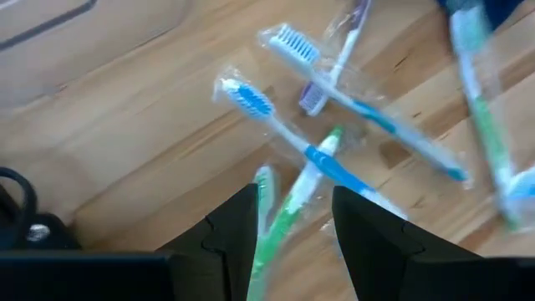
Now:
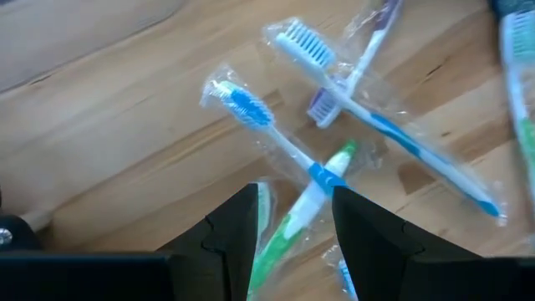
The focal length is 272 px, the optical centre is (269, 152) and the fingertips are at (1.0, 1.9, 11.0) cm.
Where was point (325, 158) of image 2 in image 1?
[318, 141]
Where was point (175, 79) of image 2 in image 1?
[185, 80]
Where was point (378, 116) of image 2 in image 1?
[359, 102]
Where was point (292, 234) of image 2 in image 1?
[295, 210]
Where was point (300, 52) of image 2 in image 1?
[290, 51]
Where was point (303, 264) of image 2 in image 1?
[304, 239]
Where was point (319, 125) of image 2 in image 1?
[310, 113]
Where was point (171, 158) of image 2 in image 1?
[184, 151]
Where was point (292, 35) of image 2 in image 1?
[283, 37]
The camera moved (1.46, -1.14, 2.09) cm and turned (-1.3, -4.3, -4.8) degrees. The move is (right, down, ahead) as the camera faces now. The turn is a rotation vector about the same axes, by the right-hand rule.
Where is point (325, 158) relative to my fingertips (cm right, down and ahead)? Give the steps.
Match in image 1: (318, 141)
Lens distortion: small
With the camera's turn undone = (318, 141) rotated by (1.3, 4.3, 4.8) degrees = (340, 140)
Disparity in y = 140 - 158 = -18 px
Pixels from centre = 140 - 152 = -12 px
Depth = (focal length * move down - pixels from centre * move ahead) / disparity = (272 * (-1.14) - (-12) * 2.09) / (-18) = (-310.08 - (-25.08)) / (-18) = -285 / (-18) = 15.8 cm
Right of the camera = (x - centre x) * depth / focal length = (325 - 269) * 15.8 / 272 = 3.3 cm
Down from the camera = (y - centre y) * depth / focal length = (158 - 152) * 15.8 / 272 = 0.3 cm
Offset = (right, down, depth) - fingertips = (3.3, 0.3, 15.8) - (1.0, 1.9, 11.0) = (2.3, -1.6, 4.8) cm
Would the fingertips close on that exact spot? no
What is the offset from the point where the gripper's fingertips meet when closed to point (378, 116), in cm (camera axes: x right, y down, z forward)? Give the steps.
Match in image 1: (359, 102)
Lens distortion: small
With the camera's turn undone = (359, 102) rotated by (1.3, 4.3, 4.8) degrees = (387, 103)
Disparity in y = 103 - 116 = -13 px
Pixels from centre = 103 - 152 = -49 px
Depth = (focal length * move down - pixels from centre * move ahead) / disparity = (272 * (-1.14) - (-49) * 2.09) / (-13) = (-310.08 - (-102.41)) / (-13) = -207.67 / (-13) = 16.0 cm
Right of the camera = (x - centre x) * depth / focal length = (378 - 269) * 16.0 / 272 = 6.4 cm
Down from the camera = (y - centre y) * depth / focal length = (116 - 152) * 16.0 / 272 = -2.1 cm
Offset = (right, down, depth) - fingertips = (6.4, -2.1, 16.0) - (1.0, 1.9, 11.0) = (5.4, -4.0, 5.0) cm
Would the fingertips close on that exact spot? no
